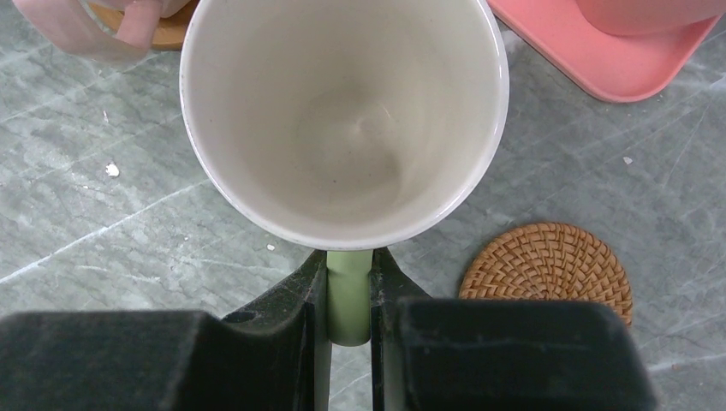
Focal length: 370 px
est. distance the grey table located at 103,197 to the pale green cup located at 342,120	6.1 inches.
nearer to lens (the woven coaster located at 548,272 / the pale green cup located at 342,120)	The pale green cup.
distance from point 470,208 to the woven coaster located at 548,272	2.3 inches.
relative depth point 26,45 wrt point 337,253	3.3 inches.
sensor-to-grey table located at 103,197 distance	8.1 inches.
point 627,307 camera distance	8.7 inches.
point 470,208 distance from viewpoint	8.6 inches.
